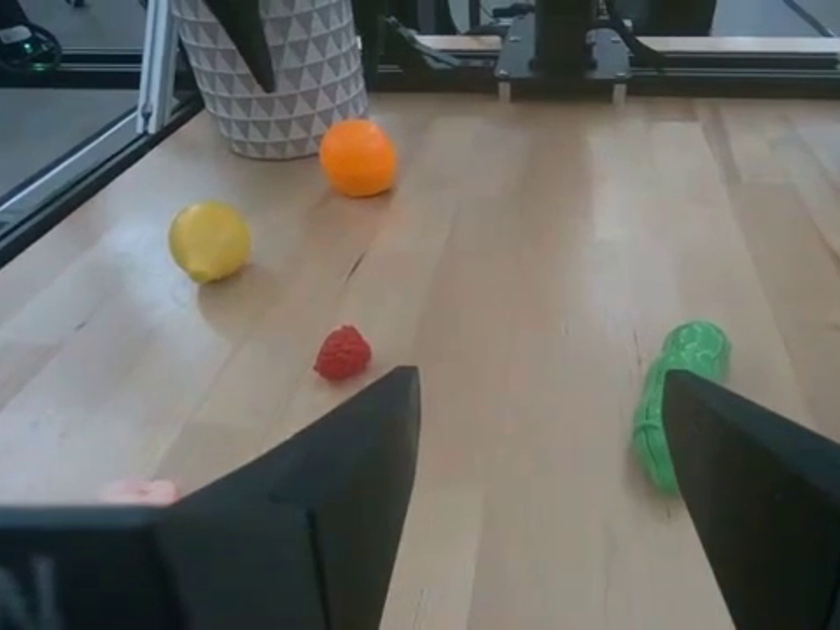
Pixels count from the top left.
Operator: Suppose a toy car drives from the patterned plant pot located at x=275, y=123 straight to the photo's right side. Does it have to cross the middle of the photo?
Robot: Yes
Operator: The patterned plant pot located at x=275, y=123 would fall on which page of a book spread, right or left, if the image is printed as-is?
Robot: Left
